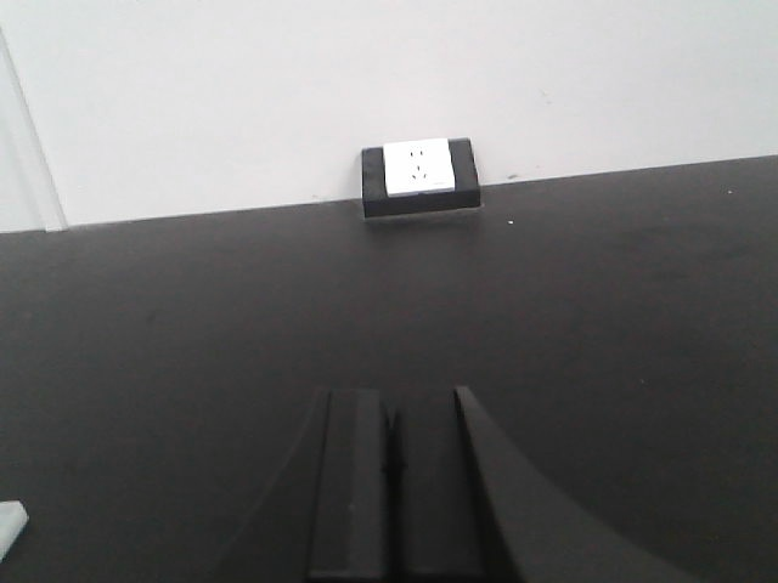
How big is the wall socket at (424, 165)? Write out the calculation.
Physical span ≈ 8.7 cm
Edges: (384, 170), (452, 163)
Apparent span = √((452 − 384)² + (170 − 163)²) = 68 px
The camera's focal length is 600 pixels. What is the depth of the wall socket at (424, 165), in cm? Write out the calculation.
Depth = focal length × physical span ÷ apparent span = 600 × 8.7 ÷ 68 = 76.8 cm
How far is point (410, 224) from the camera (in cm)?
72.1
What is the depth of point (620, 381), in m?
0.40
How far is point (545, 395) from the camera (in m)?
0.40
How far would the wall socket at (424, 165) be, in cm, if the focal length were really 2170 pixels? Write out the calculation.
Depth = focal length × physical span ÷ apparent span = 2170 × 8.7 ÷ 68 = 277.6 cm
